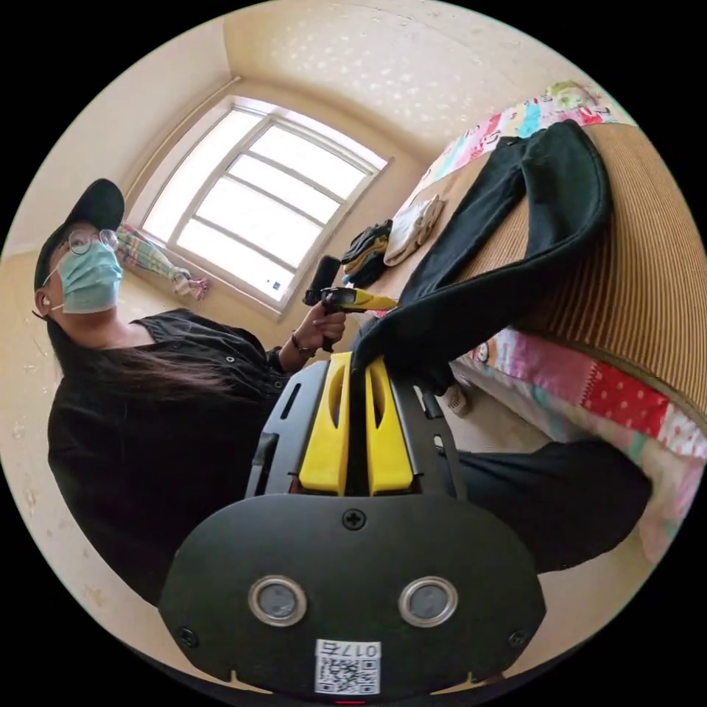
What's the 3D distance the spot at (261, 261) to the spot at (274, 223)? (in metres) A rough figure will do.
~0.38 m
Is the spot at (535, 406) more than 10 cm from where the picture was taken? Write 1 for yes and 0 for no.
1
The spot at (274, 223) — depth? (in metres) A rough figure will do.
It's roughly 1.60 m from the lens.
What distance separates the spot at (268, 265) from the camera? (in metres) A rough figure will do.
1.72 m or so.
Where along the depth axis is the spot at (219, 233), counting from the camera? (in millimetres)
1489 mm, roughly.
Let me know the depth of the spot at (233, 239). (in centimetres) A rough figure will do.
155 cm, roughly.
